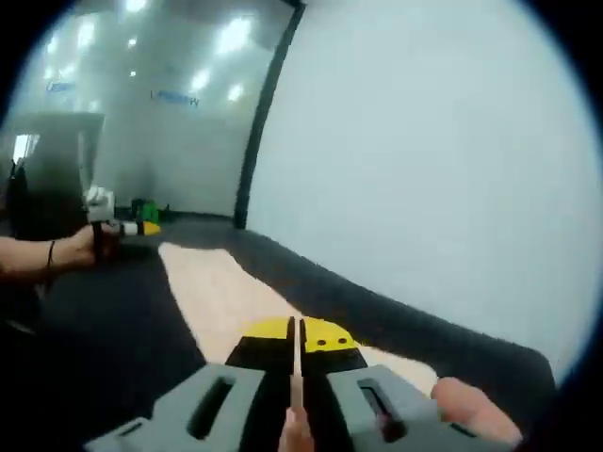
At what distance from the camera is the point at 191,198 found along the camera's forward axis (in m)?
0.819

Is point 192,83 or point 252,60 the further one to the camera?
point 252,60

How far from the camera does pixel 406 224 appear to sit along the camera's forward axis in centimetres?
41.6

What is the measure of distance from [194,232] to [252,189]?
373mm

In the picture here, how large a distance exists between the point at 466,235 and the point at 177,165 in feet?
3.348

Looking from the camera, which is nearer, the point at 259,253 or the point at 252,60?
the point at 259,253

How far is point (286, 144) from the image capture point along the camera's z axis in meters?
0.762

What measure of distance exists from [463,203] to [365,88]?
44.1 cm

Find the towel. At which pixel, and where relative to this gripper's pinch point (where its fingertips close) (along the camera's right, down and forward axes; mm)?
(213, 286), offset (-172, 59, 201)

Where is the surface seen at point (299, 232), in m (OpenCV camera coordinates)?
(-0.006, 0.026, 0.691)

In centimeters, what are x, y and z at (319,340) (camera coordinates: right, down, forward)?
(0.9, 5.6, 8.4)

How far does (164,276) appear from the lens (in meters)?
0.315

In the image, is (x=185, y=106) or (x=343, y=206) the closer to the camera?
(x=343, y=206)

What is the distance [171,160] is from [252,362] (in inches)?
35.43

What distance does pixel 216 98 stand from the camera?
2.421 ft

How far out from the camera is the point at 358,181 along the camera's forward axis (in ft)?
1.702

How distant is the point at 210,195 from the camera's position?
2.901 feet

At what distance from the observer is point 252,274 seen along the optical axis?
0.442 m
